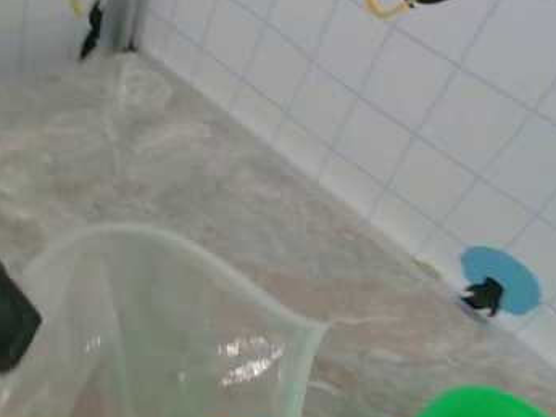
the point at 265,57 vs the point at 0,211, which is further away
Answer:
The point at 265,57.
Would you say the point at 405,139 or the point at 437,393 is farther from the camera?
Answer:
The point at 405,139.
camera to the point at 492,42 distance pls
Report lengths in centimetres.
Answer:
61.2 cm.
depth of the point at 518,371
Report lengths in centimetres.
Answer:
62.5 cm.
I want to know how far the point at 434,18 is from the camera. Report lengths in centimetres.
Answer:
63.6 cm.
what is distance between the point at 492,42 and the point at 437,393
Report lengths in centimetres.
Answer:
32.1 cm.
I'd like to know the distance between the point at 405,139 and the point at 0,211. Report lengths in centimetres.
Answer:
41.5 cm.
